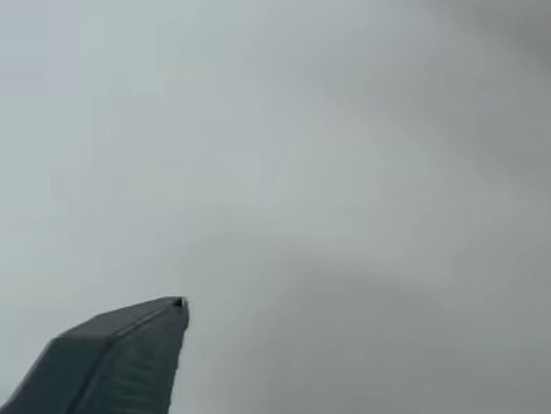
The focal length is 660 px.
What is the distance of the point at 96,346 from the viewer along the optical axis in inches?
2.89

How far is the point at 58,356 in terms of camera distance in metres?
0.072

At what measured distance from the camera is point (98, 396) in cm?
6.9

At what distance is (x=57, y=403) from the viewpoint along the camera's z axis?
0.214 ft

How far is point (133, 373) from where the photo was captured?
8.0 centimetres
